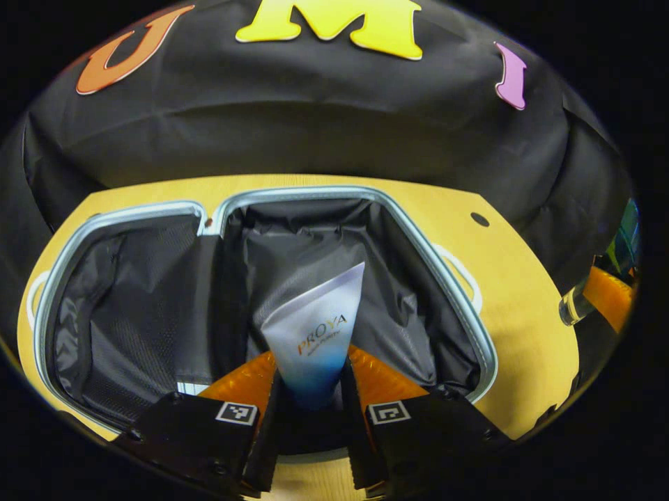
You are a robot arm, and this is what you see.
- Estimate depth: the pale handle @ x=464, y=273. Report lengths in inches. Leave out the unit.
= 11.6
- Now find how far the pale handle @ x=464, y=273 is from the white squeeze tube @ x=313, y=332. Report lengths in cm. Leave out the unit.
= 29.1
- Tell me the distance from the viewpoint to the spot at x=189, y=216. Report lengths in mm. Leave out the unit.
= 203
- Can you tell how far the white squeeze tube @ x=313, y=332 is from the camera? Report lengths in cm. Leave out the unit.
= 9.0
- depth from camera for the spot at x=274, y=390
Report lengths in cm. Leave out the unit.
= 8.2
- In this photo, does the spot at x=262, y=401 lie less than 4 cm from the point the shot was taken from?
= no
